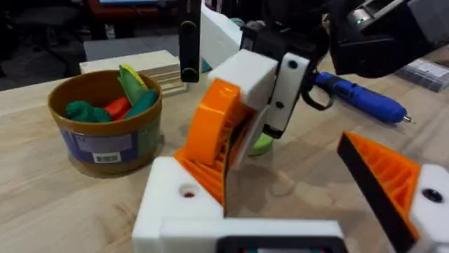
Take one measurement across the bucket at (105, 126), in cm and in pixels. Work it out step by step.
Physical span ≈ 15.6 cm
Opposite edges: (102, 71), (111, 175)
Apparent span = √((111 − 102)² + (175 − 71)²) = 104 px
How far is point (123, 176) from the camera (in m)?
0.355
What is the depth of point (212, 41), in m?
0.281
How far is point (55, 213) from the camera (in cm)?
30.2
